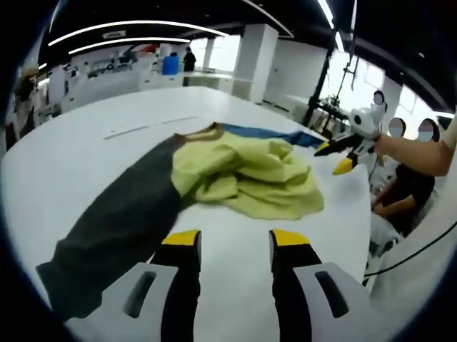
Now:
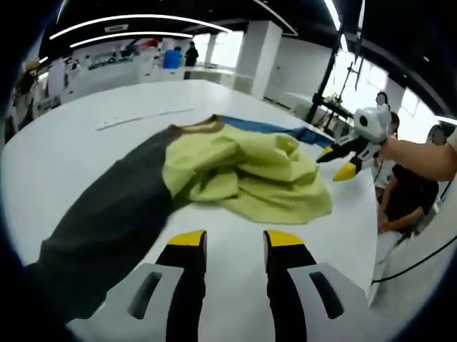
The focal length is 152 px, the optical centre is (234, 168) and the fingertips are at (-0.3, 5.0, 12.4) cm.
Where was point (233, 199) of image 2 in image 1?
[233, 199]
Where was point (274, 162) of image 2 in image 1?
[268, 165]
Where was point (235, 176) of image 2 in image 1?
[234, 179]
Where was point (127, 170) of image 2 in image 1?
[138, 176]
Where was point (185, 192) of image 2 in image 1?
[191, 192]
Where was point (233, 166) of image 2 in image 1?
[232, 170]
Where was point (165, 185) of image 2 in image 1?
[174, 187]
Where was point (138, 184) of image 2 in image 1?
[149, 187]
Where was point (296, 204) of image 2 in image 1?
[290, 202]
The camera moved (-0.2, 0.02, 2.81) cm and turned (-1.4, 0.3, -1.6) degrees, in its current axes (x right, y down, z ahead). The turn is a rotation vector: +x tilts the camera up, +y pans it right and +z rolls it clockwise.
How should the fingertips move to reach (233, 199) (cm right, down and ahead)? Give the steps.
Same point in image 1: (233, 199)
Lens distortion: small
With the camera's turn undone = (233, 199) rotated by (1.4, -0.3, 1.6) degrees = (231, 195)
Shift in y = 195 - 199 = -4 px, too small to triangulate
Depth ~ 17.9 cm
Right of the camera = (x - centre x) * depth / focal length = (233 - 234) * 17.9 / 152 = -0.1 cm
Down from the camera = (y - centre y) * depth / focal length = (199 - 168) * 17.9 / 152 = 3.7 cm
From the fingertips = (right, down, depth) - fingertips = (-0.1, 3.7, 17.9) - (-0.3, 5.0, 12.4) = (0.2, -1.3, 5.5) cm
Is that point where the fingertips would close? no
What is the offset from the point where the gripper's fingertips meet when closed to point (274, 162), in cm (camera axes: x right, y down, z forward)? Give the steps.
Same point in image 1: (268, 165)
Lens distortion: small
With the camera's turn undone = (268, 165) rotated by (1.4, -0.3, 1.6) degrees = (267, 162)
Shift in x = 267 - 274 = -7 px, too small to triangulate
Depth ~ 18.5 cm
Right of the camera = (x - centre x) * depth / focal length = (274 - 234) * 18.5 / 152 = 4.9 cm
Down from the camera = (y - centre y) * depth / focal length = (162 - 168) * 18.5 / 152 = -0.7 cm
From the fingertips = (right, down, depth) - fingertips = (4.9, -0.7, 18.5) - (-0.3, 5.0, 12.4) = (5.2, -5.7, 6.1) cm
Is that point where the fingertips would close? no
